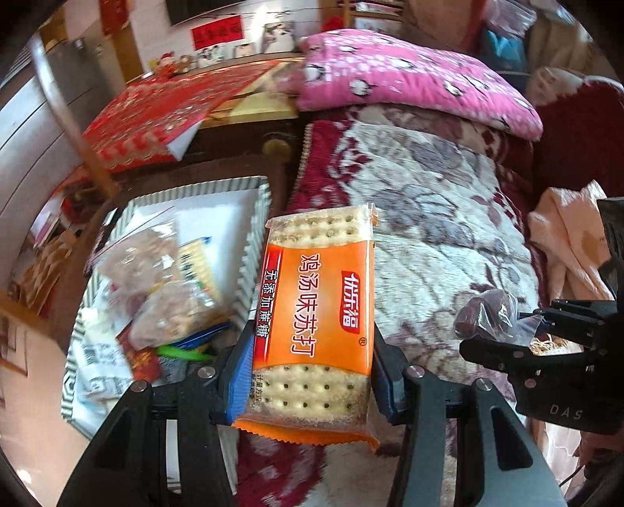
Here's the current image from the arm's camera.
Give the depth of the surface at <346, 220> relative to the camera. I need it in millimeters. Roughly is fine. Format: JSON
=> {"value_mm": 118}
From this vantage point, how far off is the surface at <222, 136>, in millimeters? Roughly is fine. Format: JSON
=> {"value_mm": 525}
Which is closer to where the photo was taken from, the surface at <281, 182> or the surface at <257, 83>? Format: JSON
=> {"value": "surface at <281, 182>"}
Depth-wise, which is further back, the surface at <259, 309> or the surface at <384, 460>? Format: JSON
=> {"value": "surface at <384, 460>"}
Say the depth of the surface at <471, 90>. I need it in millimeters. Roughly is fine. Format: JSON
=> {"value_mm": 302}
